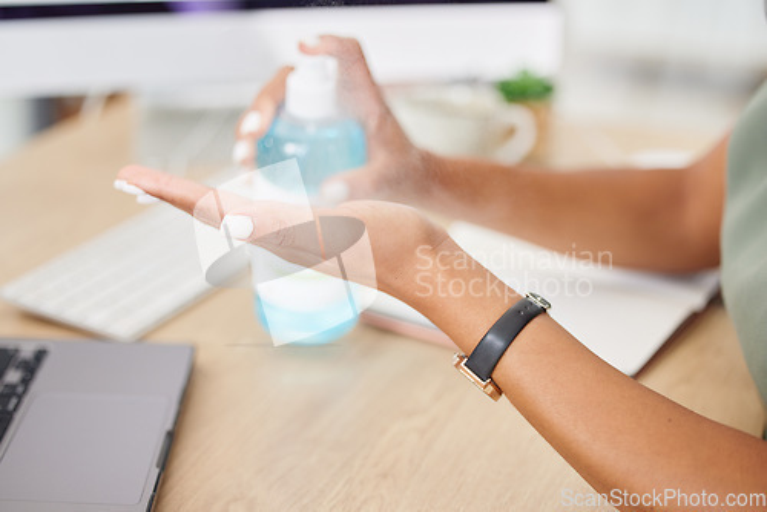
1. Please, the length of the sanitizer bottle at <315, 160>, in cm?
around 16.6cm
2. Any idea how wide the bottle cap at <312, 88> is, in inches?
1.1in or so.
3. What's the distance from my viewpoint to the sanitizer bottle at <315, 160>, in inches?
I'd estimate 28.5in.
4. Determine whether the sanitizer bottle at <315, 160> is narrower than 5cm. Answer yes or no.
No
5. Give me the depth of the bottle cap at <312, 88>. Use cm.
It's about 70.6cm away.
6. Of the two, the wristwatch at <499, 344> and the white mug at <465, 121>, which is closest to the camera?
The wristwatch is closer.
